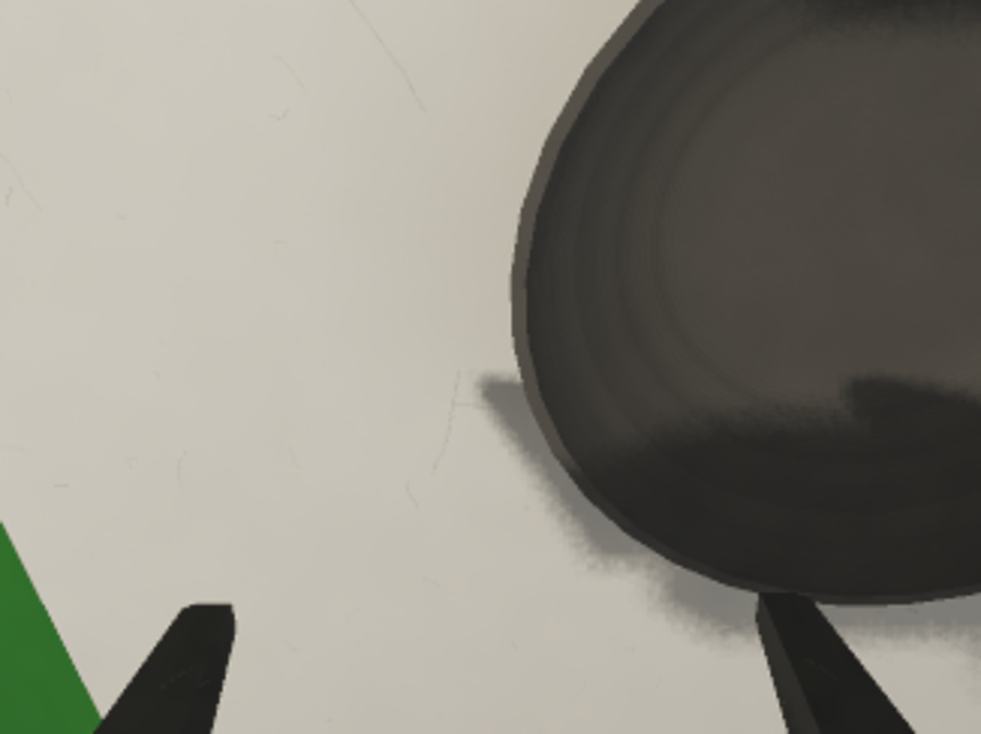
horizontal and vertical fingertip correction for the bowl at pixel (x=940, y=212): 9.9 cm right and 2.3 cm up.
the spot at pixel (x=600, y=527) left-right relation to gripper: Right.
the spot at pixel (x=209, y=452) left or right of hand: Left.
